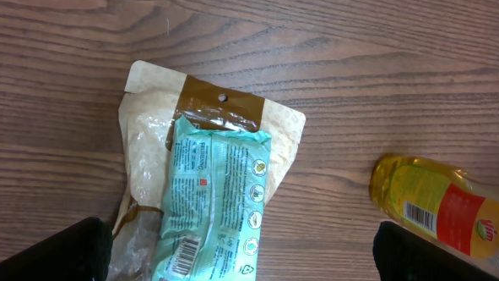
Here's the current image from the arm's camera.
* **TCP lateral offset to the oil bottle at pixel x=436, y=209 (millimetres):** right: 150
* **depth reading for the oil bottle at pixel x=436, y=209 (millimetres):** 204
